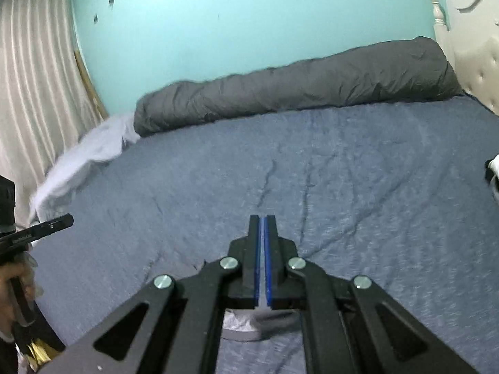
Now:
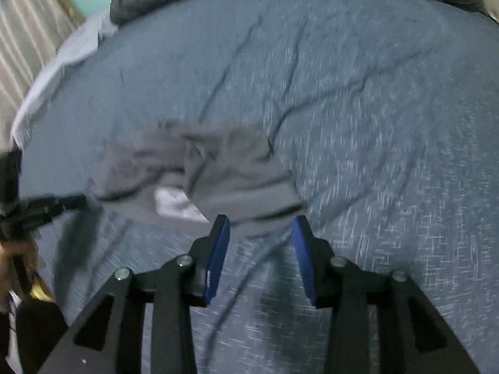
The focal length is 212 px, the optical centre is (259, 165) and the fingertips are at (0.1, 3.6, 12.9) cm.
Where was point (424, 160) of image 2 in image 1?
[398, 277]
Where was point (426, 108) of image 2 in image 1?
[404, 234]
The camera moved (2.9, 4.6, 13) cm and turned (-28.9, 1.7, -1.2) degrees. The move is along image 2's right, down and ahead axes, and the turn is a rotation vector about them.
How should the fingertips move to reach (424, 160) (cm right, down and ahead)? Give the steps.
Same point in image 1: (398, 277)
Lens distortion: too large to triangulate
Depth ≈ 18.6 cm
Right of the camera ≈ 18.8 cm
Down from the camera ≈ -0.6 cm
From the fingertips = (right, down, depth) − fingertips = (18.8, -0.6, 18.6) − (0.1, 3.6, 12.9) = (18.7, -4.2, 5.7) cm
If I closed now, would that point be between the fingertips? no
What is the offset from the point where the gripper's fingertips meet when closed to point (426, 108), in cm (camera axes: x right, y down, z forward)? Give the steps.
Same point in image 1: (404, 234)
Lens distortion: too large to triangulate
Depth ≈ 21.2 cm
Right of the camera ≈ 22.8 cm
Down from the camera ≈ -7.8 cm
From the fingertips = (right, down, depth) − fingertips = (22.8, -7.8, 21.2) − (0.1, 3.6, 12.9) = (22.7, -11.4, 8.3) cm
If I closed now, would that point be between the fingertips? no
